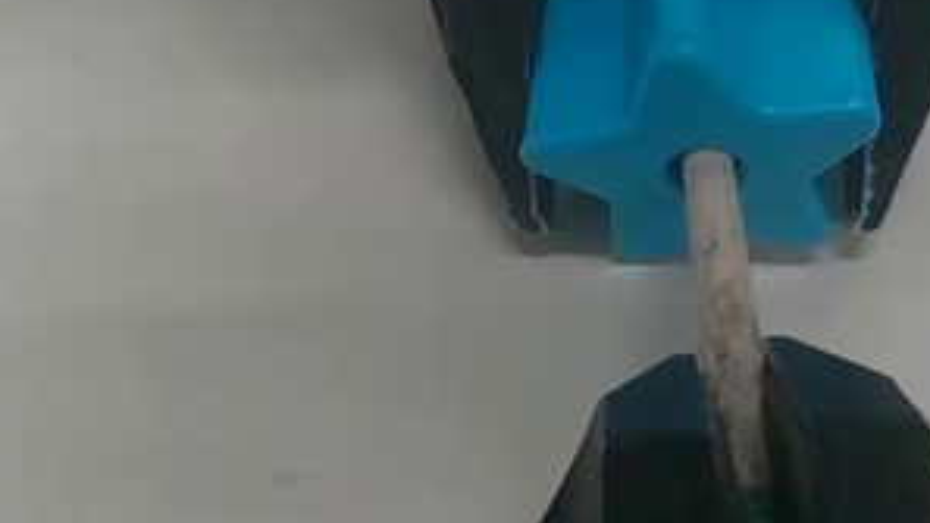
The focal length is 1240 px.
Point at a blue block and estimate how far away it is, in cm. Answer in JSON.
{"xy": [696, 92], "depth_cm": 10.9}
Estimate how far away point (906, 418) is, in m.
0.077
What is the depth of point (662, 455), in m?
0.075
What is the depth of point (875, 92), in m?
0.115
